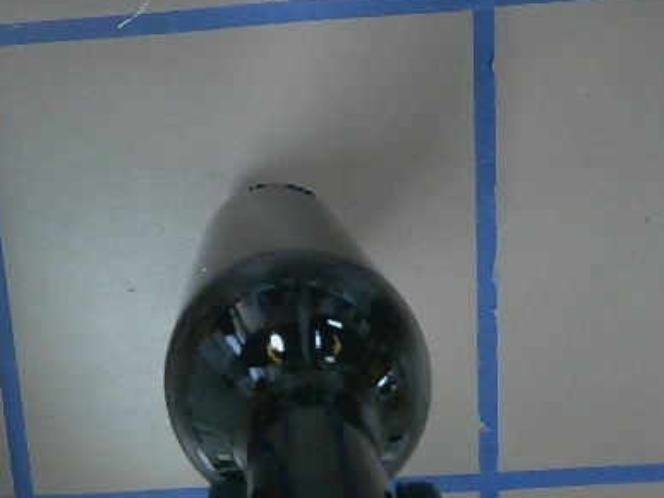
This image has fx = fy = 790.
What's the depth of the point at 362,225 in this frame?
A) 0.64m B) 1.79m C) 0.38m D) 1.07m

C

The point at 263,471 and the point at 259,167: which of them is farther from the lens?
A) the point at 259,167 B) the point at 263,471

A

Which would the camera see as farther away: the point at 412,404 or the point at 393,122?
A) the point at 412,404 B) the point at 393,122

B

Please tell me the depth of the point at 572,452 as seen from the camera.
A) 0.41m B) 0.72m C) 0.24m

A

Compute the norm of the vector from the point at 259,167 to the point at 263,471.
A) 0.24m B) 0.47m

A

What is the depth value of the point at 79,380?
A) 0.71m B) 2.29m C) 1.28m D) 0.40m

D

